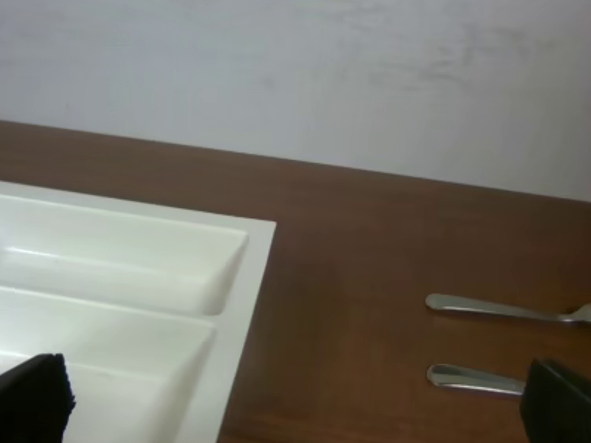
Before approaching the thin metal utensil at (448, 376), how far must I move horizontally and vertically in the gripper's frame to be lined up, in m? Shift 0.107 metres to the right and 0.173 metres down.
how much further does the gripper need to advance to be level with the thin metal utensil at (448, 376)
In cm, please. Approximately 17.9 centimetres.
